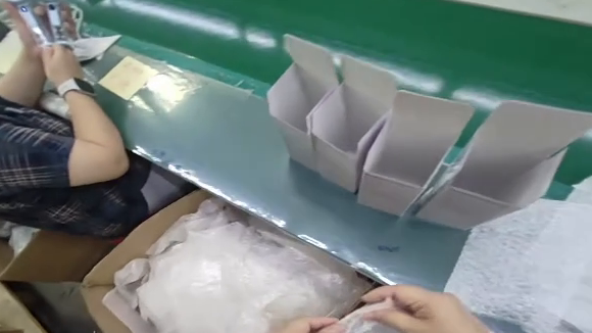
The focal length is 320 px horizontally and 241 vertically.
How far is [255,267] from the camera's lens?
67.2 cm

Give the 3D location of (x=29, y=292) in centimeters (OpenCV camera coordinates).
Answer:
(-146.9, 86.8, 138.6)

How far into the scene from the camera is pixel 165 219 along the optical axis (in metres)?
0.70

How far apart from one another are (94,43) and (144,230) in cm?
59.2

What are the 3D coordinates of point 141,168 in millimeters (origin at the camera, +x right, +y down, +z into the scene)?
(-406, -1, 839)

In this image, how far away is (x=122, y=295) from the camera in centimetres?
68.2

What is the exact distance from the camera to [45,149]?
0.54 m

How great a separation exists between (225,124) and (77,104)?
3.242 feet

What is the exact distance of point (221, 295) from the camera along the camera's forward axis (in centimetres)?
60.9

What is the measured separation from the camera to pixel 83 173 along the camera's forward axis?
595 mm

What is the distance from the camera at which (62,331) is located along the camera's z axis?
130.2cm

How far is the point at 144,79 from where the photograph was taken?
789mm

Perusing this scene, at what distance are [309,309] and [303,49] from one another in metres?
0.59

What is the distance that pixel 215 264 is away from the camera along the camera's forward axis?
0.65m

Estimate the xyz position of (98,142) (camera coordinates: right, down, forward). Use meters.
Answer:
(-0.396, -0.071, 0.641)
